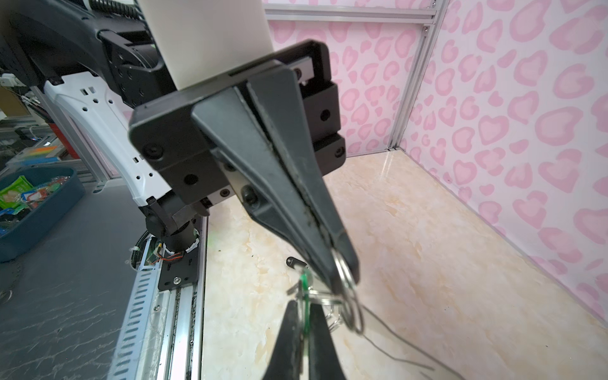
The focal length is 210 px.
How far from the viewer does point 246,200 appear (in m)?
0.113

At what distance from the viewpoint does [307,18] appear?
21.74 inches

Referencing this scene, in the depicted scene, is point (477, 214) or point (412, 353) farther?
point (477, 214)

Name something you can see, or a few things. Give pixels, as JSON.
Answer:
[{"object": "green-tag key", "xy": [305, 279]}]

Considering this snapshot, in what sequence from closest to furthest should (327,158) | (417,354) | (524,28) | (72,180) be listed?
(327,158) → (417,354) → (524,28) → (72,180)

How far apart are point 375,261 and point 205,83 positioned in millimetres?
468

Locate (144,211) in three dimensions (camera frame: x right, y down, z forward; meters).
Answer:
(-0.284, 0.034, 0.384)

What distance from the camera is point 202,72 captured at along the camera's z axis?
0.338ft

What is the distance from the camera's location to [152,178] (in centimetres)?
36.4

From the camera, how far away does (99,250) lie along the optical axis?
18.41 inches

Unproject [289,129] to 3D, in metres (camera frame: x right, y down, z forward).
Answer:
(-0.004, -0.021, 0.077)

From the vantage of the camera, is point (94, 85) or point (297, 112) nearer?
point (297, 112)

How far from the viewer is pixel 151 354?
0.339 metres

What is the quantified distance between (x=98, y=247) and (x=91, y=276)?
72 millimetres

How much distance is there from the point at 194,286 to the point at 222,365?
0.149 m

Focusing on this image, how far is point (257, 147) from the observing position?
0.074m

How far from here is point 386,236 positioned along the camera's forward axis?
1.718 feet

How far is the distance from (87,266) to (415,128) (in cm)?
100.1
